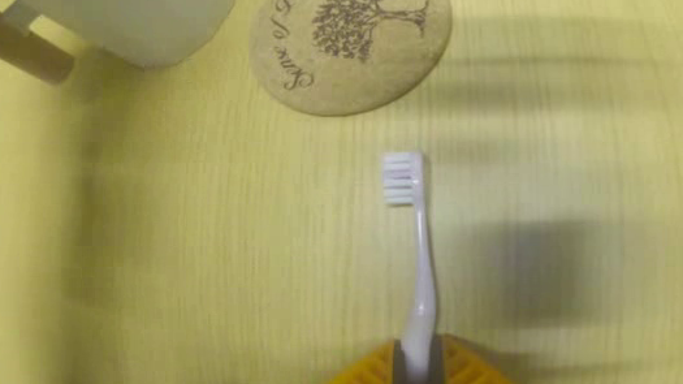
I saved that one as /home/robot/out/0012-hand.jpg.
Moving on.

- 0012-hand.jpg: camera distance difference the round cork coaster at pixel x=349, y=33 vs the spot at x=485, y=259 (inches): 1.3
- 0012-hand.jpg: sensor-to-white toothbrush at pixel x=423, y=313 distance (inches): 6.2
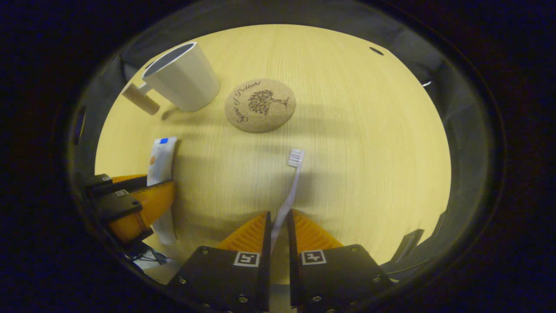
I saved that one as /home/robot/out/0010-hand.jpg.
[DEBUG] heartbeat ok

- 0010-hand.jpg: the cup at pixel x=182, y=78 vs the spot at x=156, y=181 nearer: cup at pixel x=182, y=78
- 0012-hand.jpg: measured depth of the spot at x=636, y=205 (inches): 5.6
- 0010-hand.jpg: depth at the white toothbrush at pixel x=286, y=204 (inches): 6.4
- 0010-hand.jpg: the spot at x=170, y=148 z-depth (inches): 6.8
